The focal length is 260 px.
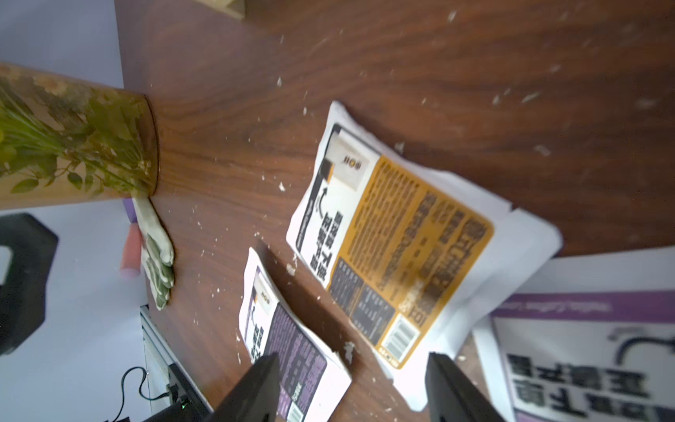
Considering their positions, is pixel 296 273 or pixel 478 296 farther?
pixel 296 273

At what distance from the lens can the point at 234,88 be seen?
8.98 inches

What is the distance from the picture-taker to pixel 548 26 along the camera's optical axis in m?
0.090

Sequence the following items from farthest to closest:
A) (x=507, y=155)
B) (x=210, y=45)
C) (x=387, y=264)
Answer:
(x=210, y=45) > (x=387, y=264) > (x=507, y=155)

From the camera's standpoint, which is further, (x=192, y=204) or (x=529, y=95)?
(x=192, y=204)

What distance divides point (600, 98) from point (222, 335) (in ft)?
1.098

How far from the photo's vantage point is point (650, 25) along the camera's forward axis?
0.247 ft

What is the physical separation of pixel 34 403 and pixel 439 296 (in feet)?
2.675

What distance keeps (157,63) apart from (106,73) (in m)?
0.252

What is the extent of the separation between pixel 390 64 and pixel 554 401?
0.145 meters

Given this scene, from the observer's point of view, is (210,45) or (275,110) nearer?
(275,110)

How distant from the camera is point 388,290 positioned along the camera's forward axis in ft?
0.415

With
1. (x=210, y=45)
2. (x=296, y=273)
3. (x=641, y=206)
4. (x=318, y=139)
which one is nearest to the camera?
(x=641, y=206)

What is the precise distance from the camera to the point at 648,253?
0.075m

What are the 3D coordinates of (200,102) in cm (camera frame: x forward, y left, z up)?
(27.4, 13.9, 10.3)

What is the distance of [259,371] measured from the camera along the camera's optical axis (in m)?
0.084

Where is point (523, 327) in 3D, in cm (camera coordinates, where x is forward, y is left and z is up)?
(9.8, -7.1, -4.1)

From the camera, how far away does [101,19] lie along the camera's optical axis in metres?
0.491

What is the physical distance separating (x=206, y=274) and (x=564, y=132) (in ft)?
1.070

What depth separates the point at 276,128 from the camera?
0.193m

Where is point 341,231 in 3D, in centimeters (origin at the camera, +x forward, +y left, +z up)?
(14.4, -0.2, -1.1)

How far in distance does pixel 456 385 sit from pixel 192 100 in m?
0.328

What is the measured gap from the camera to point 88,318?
1.785 feet
